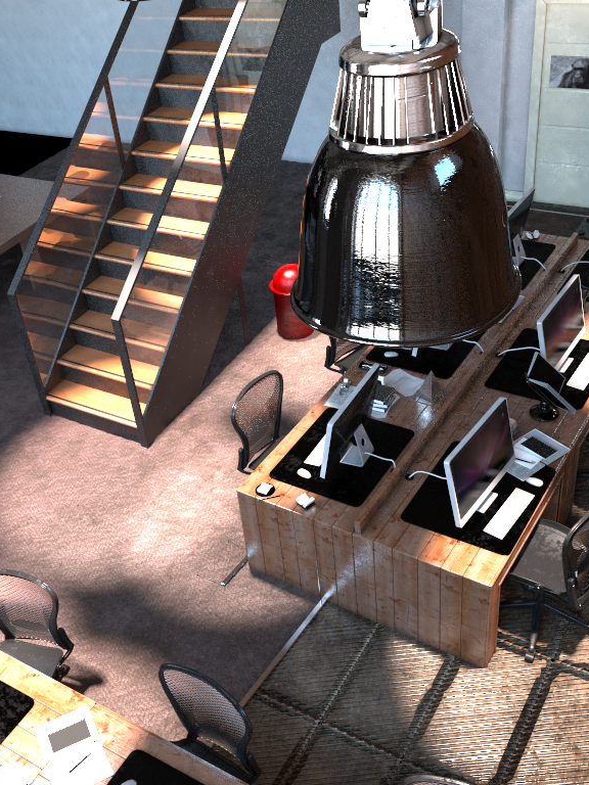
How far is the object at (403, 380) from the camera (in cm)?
670.1
